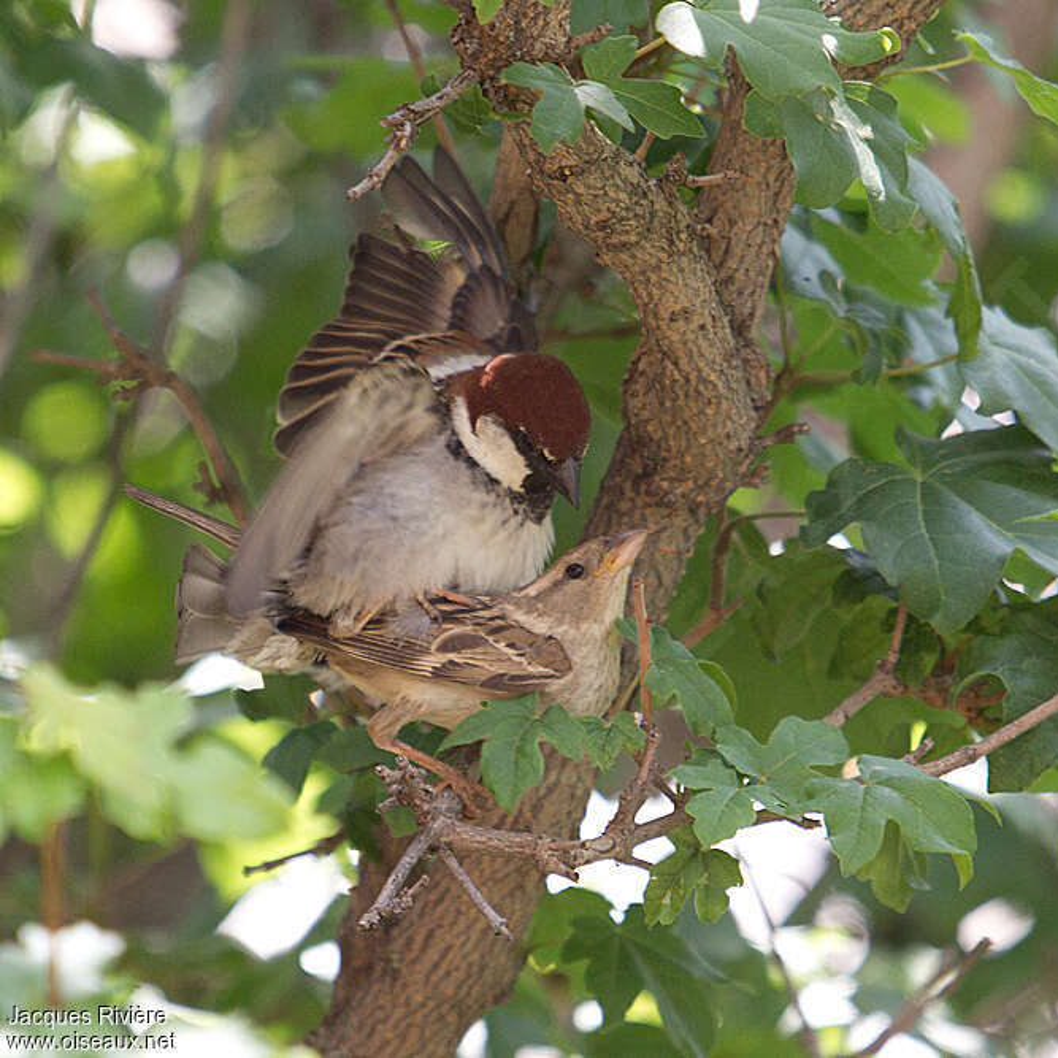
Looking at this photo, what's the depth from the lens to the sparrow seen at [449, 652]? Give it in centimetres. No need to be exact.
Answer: 58 centimetres
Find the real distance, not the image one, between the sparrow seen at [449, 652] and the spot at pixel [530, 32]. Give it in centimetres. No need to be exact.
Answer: 15 centimetres
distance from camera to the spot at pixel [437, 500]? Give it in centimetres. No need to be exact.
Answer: 59 centimetres
